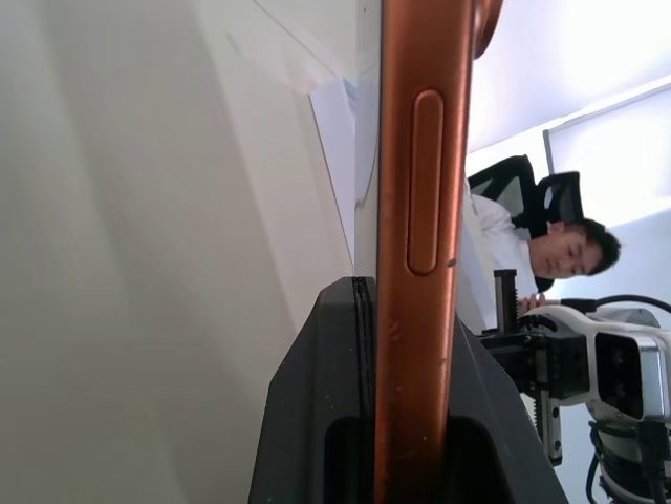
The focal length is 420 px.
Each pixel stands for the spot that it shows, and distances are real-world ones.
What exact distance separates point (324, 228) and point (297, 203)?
0.024m

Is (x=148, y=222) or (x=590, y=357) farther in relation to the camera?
(x=590, y=357)

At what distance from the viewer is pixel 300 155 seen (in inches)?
8.66

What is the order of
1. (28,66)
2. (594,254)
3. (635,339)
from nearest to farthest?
(28,66) < (635,339) < (594,254)

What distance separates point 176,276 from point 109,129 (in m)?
0.045

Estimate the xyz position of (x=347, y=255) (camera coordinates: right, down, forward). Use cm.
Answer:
(0.7, 0.1, 23.5)

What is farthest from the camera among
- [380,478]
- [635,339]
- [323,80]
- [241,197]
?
[323,80]

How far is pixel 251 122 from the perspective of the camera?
18.6 centimetres

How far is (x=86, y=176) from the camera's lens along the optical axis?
4.10 inches

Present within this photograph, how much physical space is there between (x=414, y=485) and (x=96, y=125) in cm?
11.6

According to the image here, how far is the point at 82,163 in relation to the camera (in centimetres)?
10.4

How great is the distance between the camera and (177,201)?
131mm

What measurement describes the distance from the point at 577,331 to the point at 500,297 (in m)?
0.049

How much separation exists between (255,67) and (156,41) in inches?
2.56

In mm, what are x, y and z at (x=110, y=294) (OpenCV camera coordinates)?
(-55, 10, 100)

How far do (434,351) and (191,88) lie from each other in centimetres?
14.2

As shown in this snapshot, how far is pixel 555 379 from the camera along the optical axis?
243 mm

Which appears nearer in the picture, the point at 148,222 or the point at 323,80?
the point at 148,222

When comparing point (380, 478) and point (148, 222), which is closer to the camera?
point (380, 478)

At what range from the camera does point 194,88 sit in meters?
0.157

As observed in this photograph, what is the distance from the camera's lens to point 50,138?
0.324 feet

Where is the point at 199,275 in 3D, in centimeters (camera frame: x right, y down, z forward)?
(-4.2, 0.7, 12.9)

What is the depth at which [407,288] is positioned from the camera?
0.184 feet
